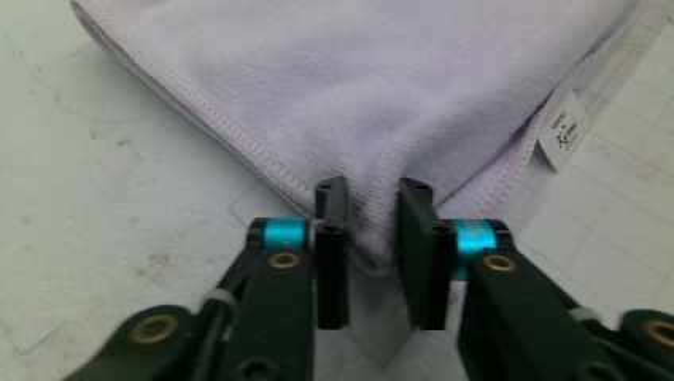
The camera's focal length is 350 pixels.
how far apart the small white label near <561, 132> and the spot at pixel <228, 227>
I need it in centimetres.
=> ~12.5 centimetres
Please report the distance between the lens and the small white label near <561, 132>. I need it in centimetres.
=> ~12.6 centimetres
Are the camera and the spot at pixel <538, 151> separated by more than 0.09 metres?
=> Yes
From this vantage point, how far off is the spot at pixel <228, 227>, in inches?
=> ~4.6 inches
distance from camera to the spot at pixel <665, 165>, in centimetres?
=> ~12.5 centimetres
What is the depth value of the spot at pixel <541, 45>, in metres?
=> ~0.108 metres
